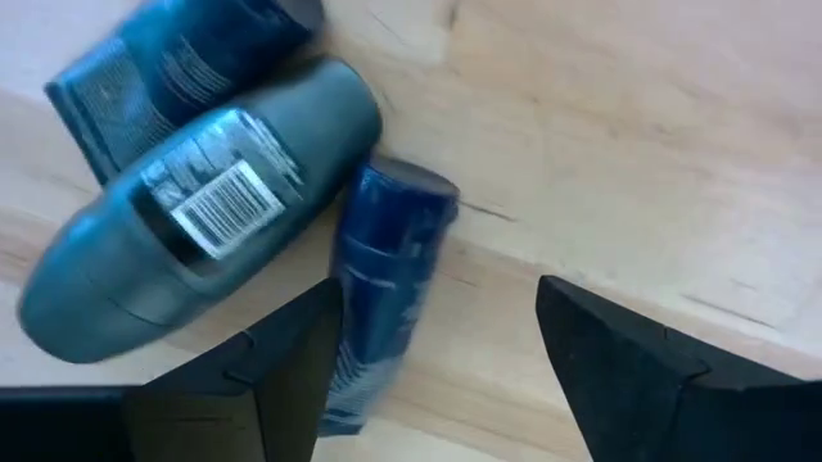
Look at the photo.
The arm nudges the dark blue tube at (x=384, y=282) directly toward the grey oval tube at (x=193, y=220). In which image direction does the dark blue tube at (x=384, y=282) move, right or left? Left.
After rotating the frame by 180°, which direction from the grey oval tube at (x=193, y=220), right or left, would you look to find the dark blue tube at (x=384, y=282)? Left.
